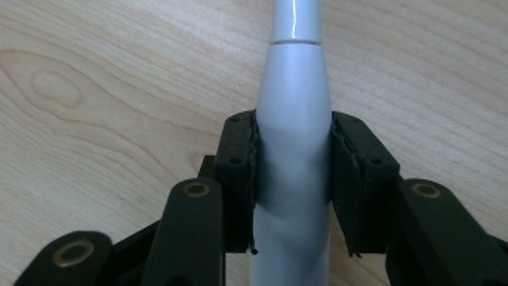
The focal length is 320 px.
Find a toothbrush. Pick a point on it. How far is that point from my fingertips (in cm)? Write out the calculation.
Where the fingertips would meet: at (288, 141), depth ≈ 11.2 cm
Toothbrush: at (291, 261), depth ≈ 9.1 cm
Forward = object depth - fingertip depth = 9.1 - 11.2 = -2.1 cm
Right of the fingertips ≈ -0.1 cm
Down from the fingertips ≈ 3.3 cm
Distance = √(forward² + right² + down²) = √((-2.1)² + (-0.1)² + 3.3²) = 3.9 cm
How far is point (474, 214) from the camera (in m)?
0.121
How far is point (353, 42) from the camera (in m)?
0.127
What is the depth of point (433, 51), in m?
0.124
